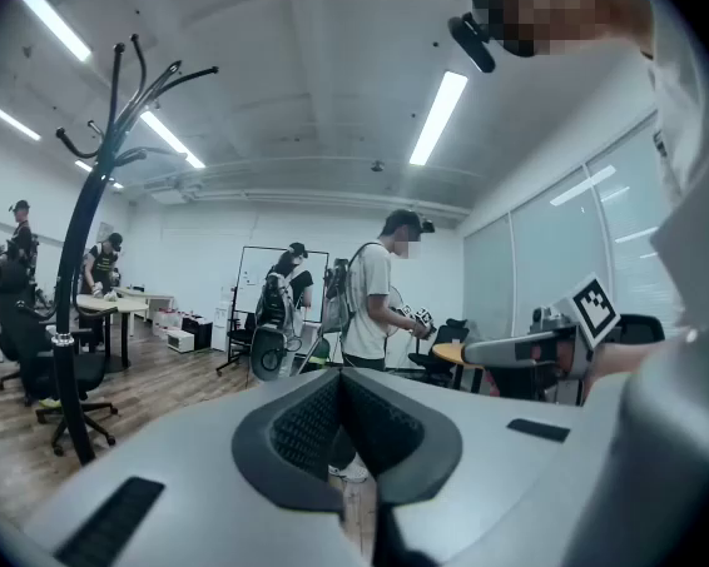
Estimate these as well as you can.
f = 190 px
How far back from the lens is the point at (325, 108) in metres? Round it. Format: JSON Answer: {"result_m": 2.1}
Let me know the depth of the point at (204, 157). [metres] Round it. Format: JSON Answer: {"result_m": 2.6}
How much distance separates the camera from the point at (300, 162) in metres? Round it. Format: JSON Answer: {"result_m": 3.0}
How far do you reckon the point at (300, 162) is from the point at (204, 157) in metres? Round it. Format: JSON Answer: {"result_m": 2.0}
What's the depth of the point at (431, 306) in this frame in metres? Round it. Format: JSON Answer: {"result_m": 3.1}
